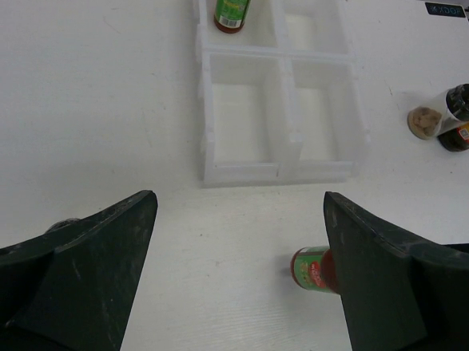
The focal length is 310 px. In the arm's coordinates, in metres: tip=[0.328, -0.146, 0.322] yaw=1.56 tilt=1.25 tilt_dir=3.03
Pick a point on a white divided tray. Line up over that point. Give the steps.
White divided tray: pixel (284, 123)
Where the gripper would land: (183, 247)
Offset right in the image ≈ 0.119 m
Offset up in the image ≈ 0.165 m
Image right, in the arm's axes = (cos(yaw), sin(yaw)) = (cos(1.56), sin(1.56)) = (0.011, 1.000)
Image up, in the arm's axes = (-sin(yaw), cos(yaw)) = (-1.000, 0.011)
Move = offset right * image right + offset up * image up = 0.119 * (0.011, 1.000) + 0.165 * (-1.000, 0.011) = (-0.164, 0.121) m
New position = tip + move = (0.328, -0.146) + (-0.164, 0.121) = (0.164, -0.025) m
Distance to move = sqrt((-0.164)^2 + 0.121^2) = 0.204 m
Lined up to begin with (within 0.02 m)? 0.204 >= 0.02, so no
